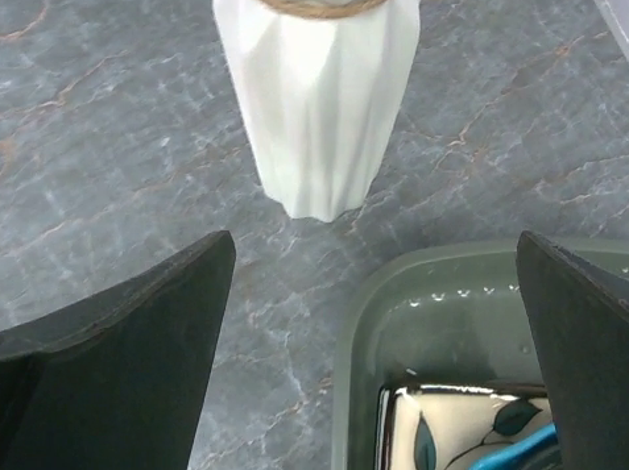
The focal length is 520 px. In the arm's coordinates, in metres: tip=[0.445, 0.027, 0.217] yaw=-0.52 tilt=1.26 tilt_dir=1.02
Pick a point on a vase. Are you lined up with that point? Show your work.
Vase: at (321, 67)
Spot straight below the gripper: (351, 310)
Error right in the image ≈ -0.018 m
Error up in the image ≈ 0.062 m
Image right, in the arm's axes = (cos(yaw), sin(yaw)) = (cos(-0.52), sin(-0.52)) = (0.868, -0.497)
Image up, in the arm's axes = (-sin(yaw), cos(yaw)) = (0.497, 0.868)
Move = error right × image right + error up × image up = -0.018 × (0.868, -0.497) + 0.062 × (0.497, 0.868) = (0.015, 0.063) m
Target = tip + move = (0.445, 0.027) + (0.015, 0.063) = (0.460, 0.090) m
Length of the move = √(0.015² + 0.063²) = 0.065 m
Lined up (within 0.02 m)? 0.065 ≥ 0.02, so no
